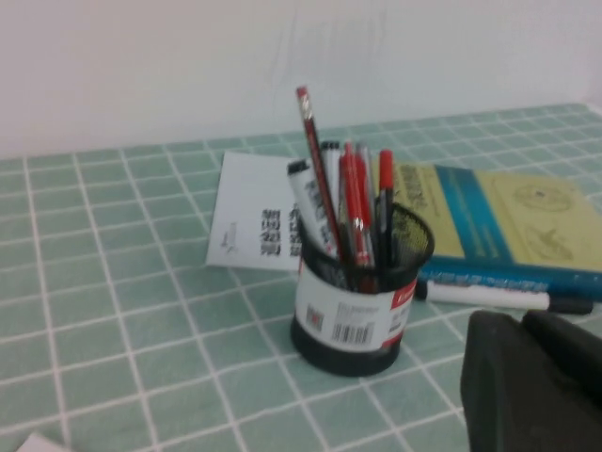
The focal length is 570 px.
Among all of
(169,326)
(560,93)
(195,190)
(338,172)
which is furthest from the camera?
(560,93)

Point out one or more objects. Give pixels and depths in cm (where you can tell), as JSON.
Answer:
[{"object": "pen", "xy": [318, 160], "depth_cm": 35.0}, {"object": "labelled black mesh holder", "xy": [355, 311]}]

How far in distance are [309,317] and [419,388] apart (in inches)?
3.76

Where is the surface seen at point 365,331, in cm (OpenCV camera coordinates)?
(4.7, 6.6, 38.3)

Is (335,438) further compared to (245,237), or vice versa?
(245,237)

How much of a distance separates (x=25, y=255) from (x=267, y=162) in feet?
0.88

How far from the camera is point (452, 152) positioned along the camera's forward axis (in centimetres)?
69.8

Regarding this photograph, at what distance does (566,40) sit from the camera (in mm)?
781

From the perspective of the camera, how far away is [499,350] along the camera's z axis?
9.3 cm

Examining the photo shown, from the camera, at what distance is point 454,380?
41.7 centimetres

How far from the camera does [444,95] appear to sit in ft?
2.49

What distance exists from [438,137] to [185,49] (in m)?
0.33

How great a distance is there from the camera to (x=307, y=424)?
0.38 meters

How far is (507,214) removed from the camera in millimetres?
538

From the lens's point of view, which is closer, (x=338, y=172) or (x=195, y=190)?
(x=338, y=172)

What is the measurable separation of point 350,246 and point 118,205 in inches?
11.42

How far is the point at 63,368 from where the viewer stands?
1.297 ft

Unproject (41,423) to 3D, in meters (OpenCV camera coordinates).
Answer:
(-0.158, 0.119, 0.359)
